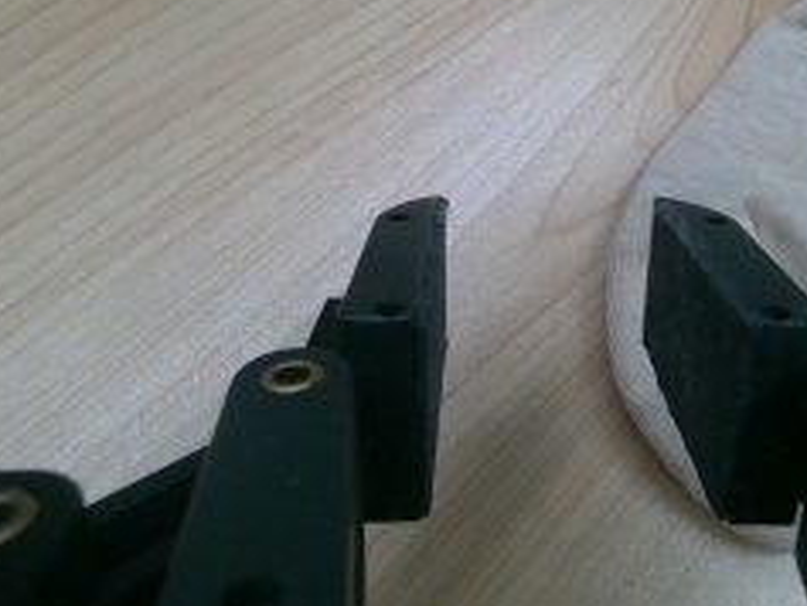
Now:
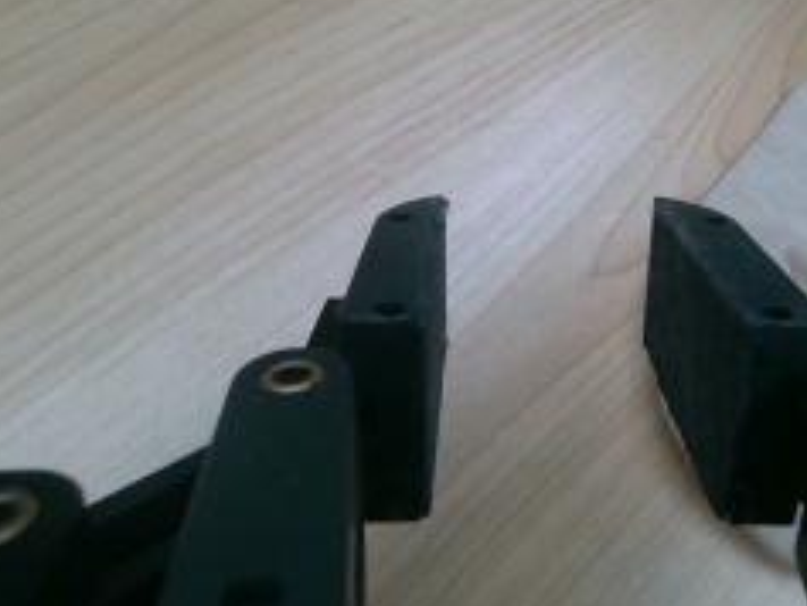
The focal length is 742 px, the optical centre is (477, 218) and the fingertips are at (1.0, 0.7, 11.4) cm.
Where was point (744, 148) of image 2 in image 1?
[704, 90]
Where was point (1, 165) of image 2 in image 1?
out of view
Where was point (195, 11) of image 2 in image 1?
out of view
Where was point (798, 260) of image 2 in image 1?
[759, 209]
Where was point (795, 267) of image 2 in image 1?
[755, 216]
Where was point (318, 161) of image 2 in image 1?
[241, 123]
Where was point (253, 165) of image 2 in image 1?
[170, 130]
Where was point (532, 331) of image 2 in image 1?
[474, 298]
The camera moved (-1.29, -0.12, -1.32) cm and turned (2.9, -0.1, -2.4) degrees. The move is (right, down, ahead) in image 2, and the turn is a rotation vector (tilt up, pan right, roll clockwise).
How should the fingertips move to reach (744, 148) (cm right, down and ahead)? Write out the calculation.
Match in image 1: (704, 90)
Lens distortion: small
Without the rotation = (704, 90) rotated by (-2.9, 0.1, 2.4) degrees = (708, 138)
Parallax in x = 708 − 744 = -36 px
Pixels from centre = 708 − 477 = 231 px
Depth = (focal length × move right − pixels from centre × move ahead) / parallax = (742 × (-1.29) − 231 × (-1.32)) / (-36) = (-957.18 − (-304.92)) / (-36) = -652.26 / (-36) = 18.1 cm
Right of the camera = (x − centre x) × depth / focal length = (744 − 477) × 18.1 / 742 = 6.5 cm
Down from the camera = (y − centre y) × depth / focal length = (148 − 218) × 18.1 / 742 = -1.7 cm
From the fingertips = (right, down, depth) − fingertips = (6.5, -1.7, 18.1) − (1.0, 0.7, 11.4) = (5.5, -2.4, 6.7) cm
Between the fingers? no
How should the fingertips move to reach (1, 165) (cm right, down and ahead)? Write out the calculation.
Match in image 1: out of view, so can't triangulate
Depth by eye ≈ 16.9 cm
Right of the camera = (x − centre x) × depth / focal length = (1 − 477) × 16.9 / 742 = -10.8 cm
Down from the camera = (y − centre y) × depth / focal length = (165 − 218) × 16.9 / 742 = -1.2 cm
From the fingertips = (right, down, depth) − fingertips = (-10.8, -1.2, 16.9) − (1.0, 0.7, 11.4) = (-11.8, -1.9, 5.5) cm
Between the fingers? no
